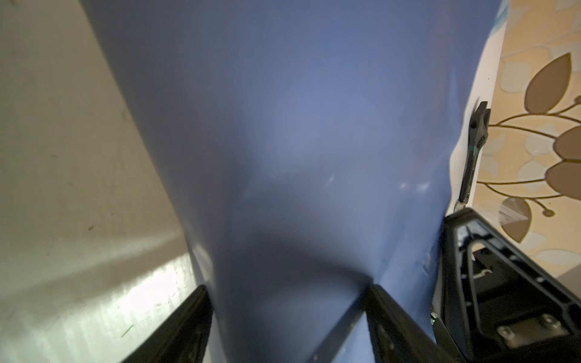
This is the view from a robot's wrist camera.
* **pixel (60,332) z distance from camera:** 0.087 m
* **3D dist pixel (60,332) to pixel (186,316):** 0.065 m
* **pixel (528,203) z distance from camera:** 0.497 m
